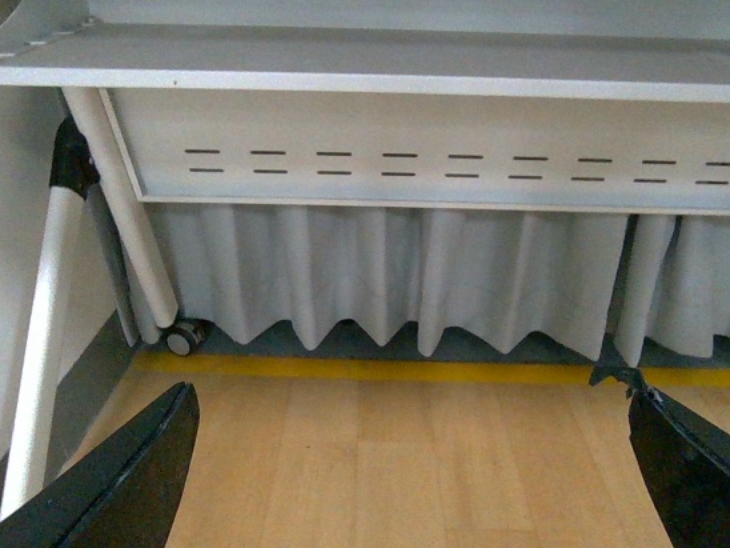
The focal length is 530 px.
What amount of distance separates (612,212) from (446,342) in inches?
14.43

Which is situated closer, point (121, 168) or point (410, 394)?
point (121, 168)

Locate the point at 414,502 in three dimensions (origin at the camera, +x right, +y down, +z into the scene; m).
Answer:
(0.068, 0.308, 0.718)

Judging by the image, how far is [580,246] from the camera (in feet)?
2.679

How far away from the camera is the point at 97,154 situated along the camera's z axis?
652mm

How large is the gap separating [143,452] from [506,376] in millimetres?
903

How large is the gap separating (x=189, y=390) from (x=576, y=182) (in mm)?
735

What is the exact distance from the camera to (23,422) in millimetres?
555

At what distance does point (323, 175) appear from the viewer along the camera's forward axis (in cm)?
73.2

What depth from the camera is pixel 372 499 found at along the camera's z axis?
72.0cm

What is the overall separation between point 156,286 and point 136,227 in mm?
115

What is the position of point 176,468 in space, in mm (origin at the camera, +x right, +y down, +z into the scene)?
(-32, 33, 90)

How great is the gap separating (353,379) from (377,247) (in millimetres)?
240

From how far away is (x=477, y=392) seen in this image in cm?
89.1

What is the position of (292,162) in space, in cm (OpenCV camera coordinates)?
(-9.8, -15.1, 71.9)

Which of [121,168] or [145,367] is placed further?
[145,367]

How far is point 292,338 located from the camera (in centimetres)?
99.0

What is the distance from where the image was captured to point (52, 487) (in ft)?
0.233

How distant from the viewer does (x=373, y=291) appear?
864mm

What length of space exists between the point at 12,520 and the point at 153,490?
0.020 meters
